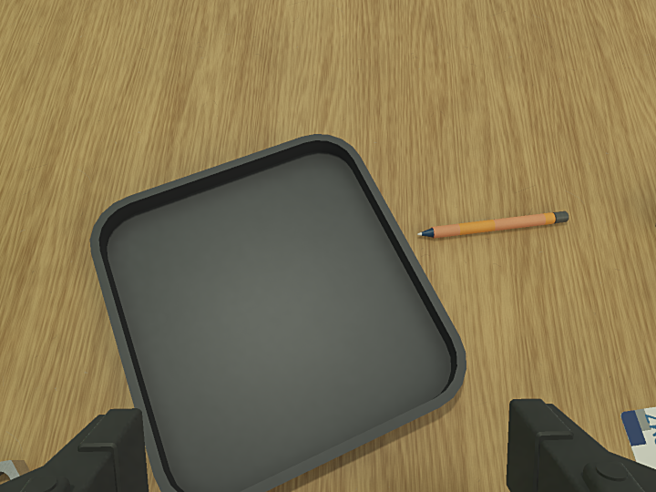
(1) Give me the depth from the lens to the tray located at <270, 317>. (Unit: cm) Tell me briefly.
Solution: Approximately 30.9 centimeters.
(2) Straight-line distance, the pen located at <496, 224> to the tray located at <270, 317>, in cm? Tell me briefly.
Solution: About 16.1 centimeters, straight-line.
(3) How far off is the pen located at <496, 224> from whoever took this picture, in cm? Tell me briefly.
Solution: Close to 33.6 centimeters.
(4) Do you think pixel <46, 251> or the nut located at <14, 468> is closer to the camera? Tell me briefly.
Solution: the nut located at <14, 468>
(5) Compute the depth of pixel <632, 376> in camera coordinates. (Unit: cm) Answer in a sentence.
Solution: Pixel <632, 376> sits about 30.5 centimeters away.
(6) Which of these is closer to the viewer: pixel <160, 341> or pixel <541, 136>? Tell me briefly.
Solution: Pixel <160, 341>, by the look of it.
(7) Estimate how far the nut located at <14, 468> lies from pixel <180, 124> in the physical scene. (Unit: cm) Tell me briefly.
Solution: Just about 23.8 centimeters.
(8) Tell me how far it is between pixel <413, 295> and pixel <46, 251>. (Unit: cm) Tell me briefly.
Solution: Straight line: 23.8 centimeters.
